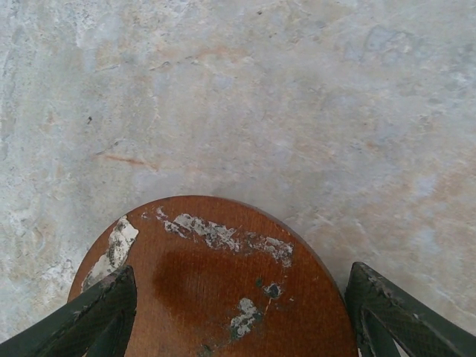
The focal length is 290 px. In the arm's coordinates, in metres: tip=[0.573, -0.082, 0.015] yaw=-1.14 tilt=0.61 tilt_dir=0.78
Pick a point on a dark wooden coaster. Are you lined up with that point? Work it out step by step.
Dark wooden coaster: at (216, 297)
Spot straight below the gripper: (241, 280)
Offset right in the image ≈ -0.008 m
Offset up in the image ≈ -0.005 m
Image right, in the arm's axes = (cos(yaw), sin(yaw)) = (cos(-1.14), sin(-1.14)) = (0.418, -0.909)
Image up, in the arm's axes = (-sin(yaw), cos(yaw)) = (0.909, 0.418)
Move = offset right × image right + offset up × image up = -0.008 × (0.418, -0.909) + (-0.005) × (0.909, 0.418) = (-0.008, 0.005) m
New position = tip + move = (0.573, -0.082) + (-0.008, 0.005) = (0.565, -0.077) m
Distance to move = √((-0.008)² + 0.005²) = 0.009 m
Lined up (within 0.02 m)? 0.009 < 0.02, so yes
